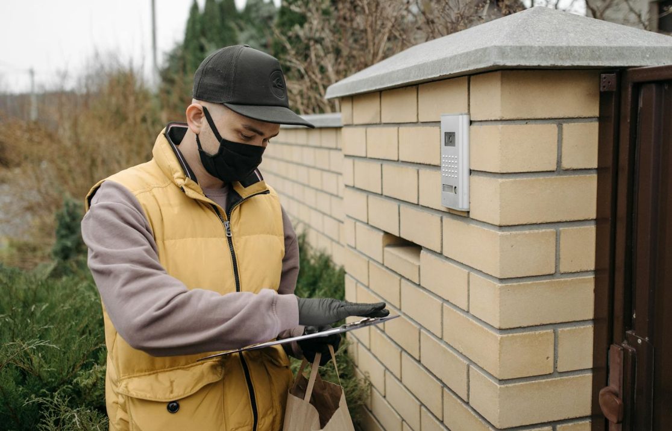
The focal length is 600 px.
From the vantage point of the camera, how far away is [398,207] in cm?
221

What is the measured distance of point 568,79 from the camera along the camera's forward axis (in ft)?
5.02

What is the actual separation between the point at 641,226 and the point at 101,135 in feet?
26.4

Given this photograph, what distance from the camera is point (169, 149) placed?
179 cm

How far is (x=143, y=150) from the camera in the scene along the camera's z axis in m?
8.77

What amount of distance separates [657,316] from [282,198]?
14.9ft

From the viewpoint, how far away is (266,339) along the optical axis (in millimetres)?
1512

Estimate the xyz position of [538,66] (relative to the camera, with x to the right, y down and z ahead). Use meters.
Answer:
(0.50, -0.37, 1.47)

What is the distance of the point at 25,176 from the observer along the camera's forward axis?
8367 millimetres

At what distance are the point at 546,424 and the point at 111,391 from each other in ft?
4.15

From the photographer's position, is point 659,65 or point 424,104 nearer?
point 659,65

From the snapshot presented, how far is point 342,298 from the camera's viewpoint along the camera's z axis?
352cm

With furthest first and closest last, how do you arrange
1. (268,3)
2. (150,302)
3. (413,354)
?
(268,3)
(413,354)
(150,302)

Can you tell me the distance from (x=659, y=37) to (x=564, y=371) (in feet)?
3.08

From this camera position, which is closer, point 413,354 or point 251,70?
point 251,70

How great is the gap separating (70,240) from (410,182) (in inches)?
209

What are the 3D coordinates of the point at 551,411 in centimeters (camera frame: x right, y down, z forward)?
(59, 54, 164)

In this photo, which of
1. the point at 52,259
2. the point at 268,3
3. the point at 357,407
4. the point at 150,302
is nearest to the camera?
the point at 150,302

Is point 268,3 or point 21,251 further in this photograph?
point 268,3

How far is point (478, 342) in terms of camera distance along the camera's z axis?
66.4 inches

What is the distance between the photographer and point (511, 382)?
5.25 ft

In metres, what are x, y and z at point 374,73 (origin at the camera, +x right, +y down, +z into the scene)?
(0.15, -0.54, 2.28)

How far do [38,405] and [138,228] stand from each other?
4.67 ft
